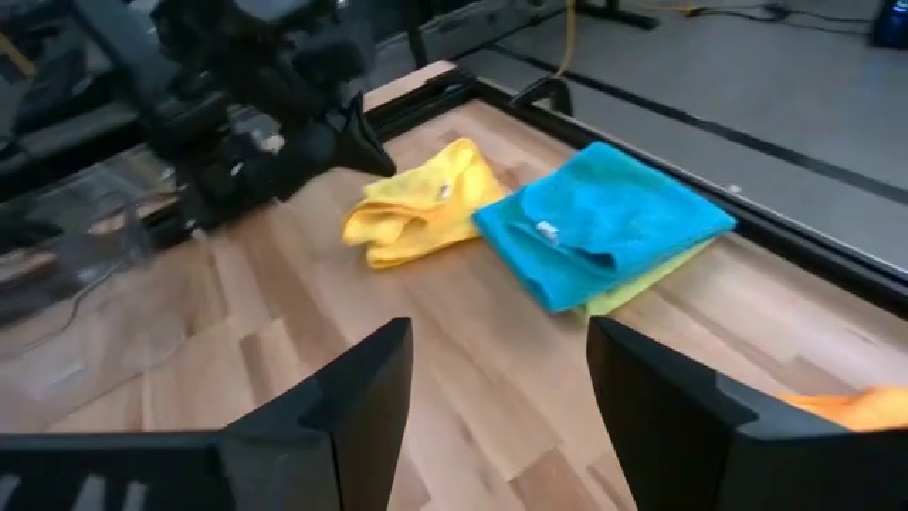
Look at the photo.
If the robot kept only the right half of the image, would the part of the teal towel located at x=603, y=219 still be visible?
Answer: yes
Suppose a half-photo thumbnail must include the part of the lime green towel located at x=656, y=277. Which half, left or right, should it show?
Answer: right
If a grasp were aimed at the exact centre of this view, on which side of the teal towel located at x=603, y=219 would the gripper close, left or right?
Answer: left
